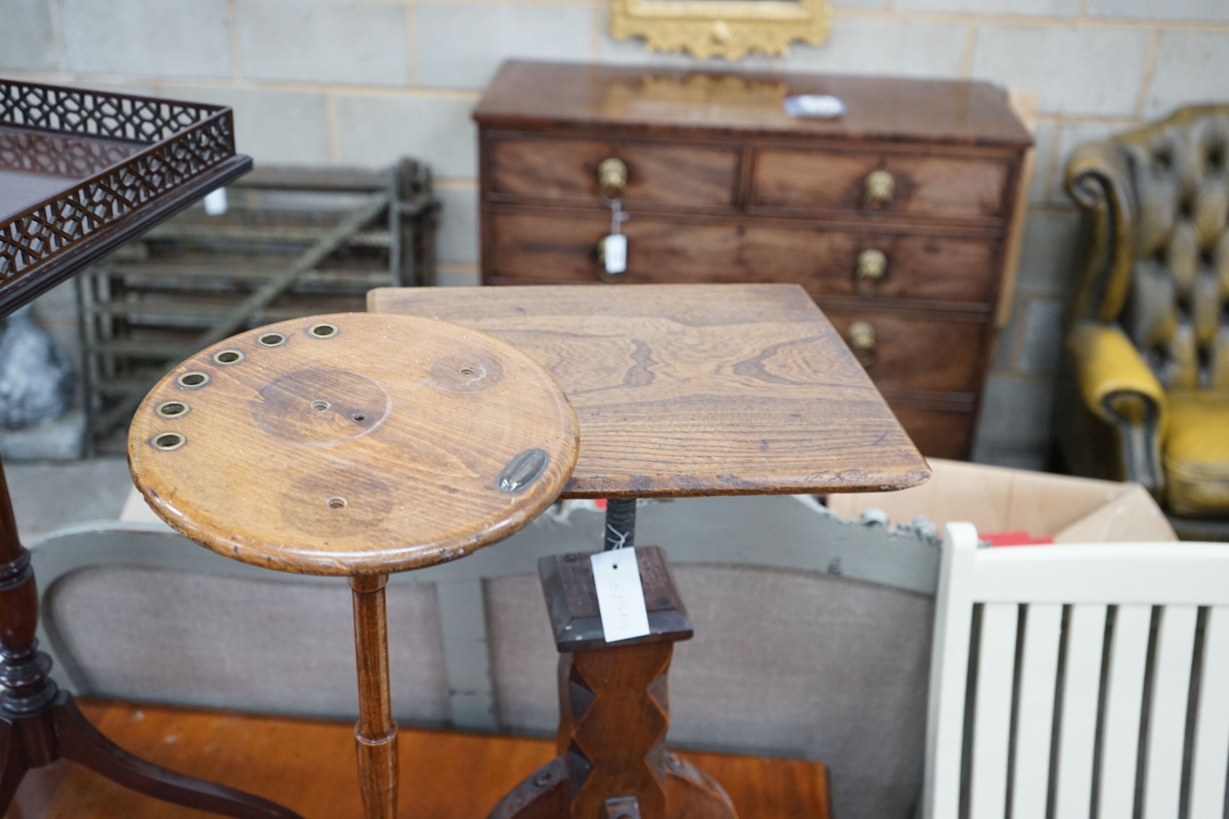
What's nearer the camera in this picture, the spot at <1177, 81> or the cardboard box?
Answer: The cardboard box
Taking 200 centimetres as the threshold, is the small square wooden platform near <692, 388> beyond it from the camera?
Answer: No
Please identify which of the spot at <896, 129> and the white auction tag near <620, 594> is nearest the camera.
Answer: The white auction tag near <620, 594>
